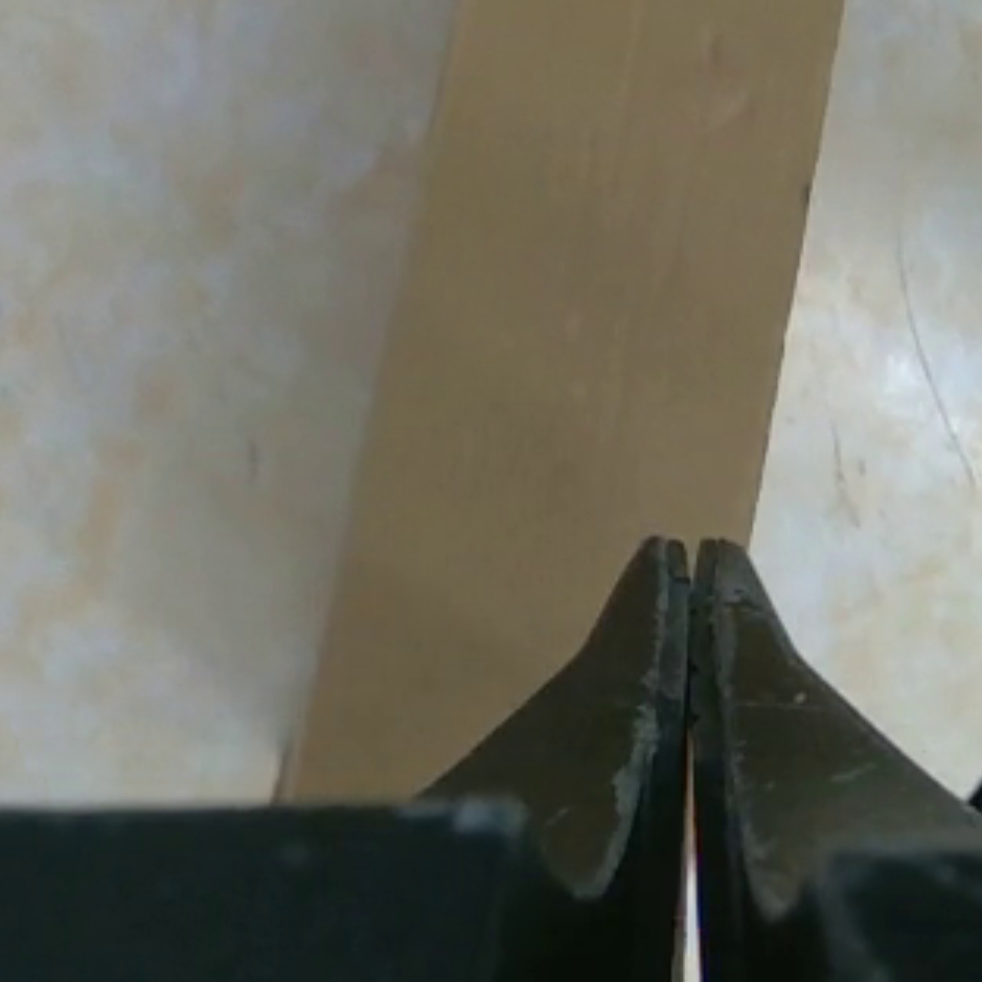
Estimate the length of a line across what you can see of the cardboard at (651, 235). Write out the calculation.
Actual span ≈ 5.7 cm
Edges: (429, 187), (794, 266)
Apparent span = sqrt((794 - 429)^2 + (266 - 187)^2) = 373 px
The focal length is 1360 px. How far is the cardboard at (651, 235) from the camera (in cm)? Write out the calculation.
Depth = focal length * actual span / apparent span = 1360 * 5.7 / 373 = 20.8 cm
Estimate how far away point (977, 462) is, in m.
0.424
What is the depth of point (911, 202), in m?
0.422
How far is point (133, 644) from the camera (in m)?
0.365
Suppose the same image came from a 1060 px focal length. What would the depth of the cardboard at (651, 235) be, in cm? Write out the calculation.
Depth = focal length * actual span / apparent span = 1060 * 5.7 / 373 = 16.2 cm
